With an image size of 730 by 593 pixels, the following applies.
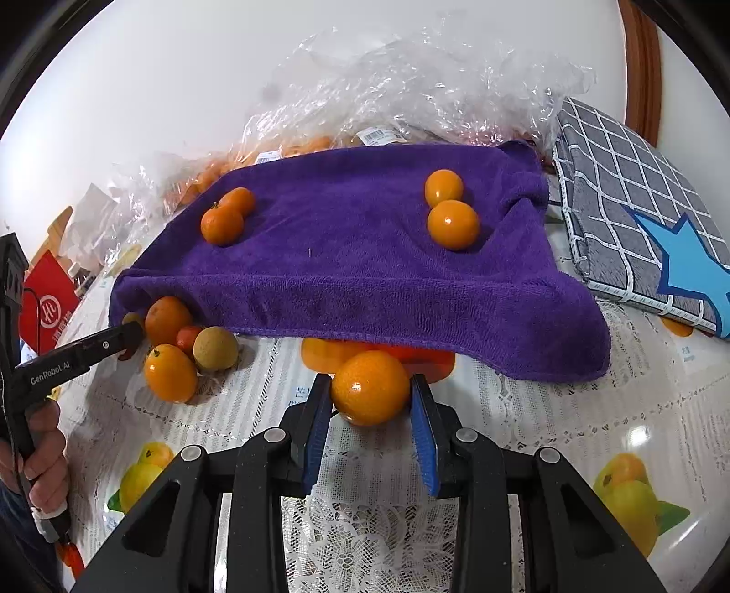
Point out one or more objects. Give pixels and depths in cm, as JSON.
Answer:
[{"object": "worktop", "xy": [525, 411], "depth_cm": 10.9}, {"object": "orange", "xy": [371, 387], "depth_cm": 10.4}, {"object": "purple towel", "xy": [347, 256], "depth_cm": 19.3}]

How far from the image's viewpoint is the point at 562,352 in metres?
0.105

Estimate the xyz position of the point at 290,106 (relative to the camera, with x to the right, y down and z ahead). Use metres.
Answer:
(-0.119, -0.306, 0.328)

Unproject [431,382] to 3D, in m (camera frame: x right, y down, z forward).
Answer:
(0.029, 0.034, 0.129)

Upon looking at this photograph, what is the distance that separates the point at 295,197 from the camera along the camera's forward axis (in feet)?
0.899

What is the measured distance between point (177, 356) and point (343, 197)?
20.0cm

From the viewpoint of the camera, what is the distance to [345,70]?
0.958 ft

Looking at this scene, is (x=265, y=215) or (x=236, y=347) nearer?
(x=236, y=347)

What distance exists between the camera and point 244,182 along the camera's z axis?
29.8cm

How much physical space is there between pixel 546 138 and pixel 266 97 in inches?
15.35

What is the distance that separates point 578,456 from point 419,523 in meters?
0.076

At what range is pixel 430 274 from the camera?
0.164m

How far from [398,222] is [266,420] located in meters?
0.162

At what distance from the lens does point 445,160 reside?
0.788 feet

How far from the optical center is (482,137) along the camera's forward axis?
0.849ft

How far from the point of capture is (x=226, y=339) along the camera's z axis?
0.473 ft

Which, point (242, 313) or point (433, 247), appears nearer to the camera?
point (242, 313)

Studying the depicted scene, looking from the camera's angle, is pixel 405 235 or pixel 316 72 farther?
pixel 316 72
